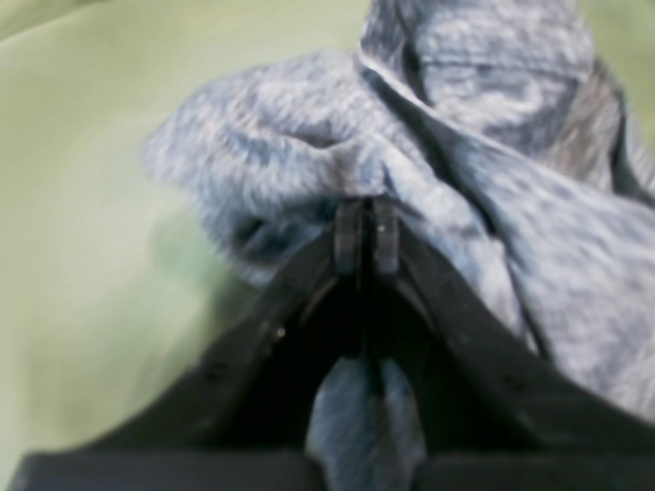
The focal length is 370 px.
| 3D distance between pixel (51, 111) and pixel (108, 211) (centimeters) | 5.0 |
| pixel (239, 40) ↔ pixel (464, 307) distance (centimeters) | 15.9 |
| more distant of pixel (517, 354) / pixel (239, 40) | pixel (239, 40) |
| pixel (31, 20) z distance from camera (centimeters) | 17.0 |
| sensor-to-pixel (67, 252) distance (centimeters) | 14.3 |
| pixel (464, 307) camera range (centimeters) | 7.1 |
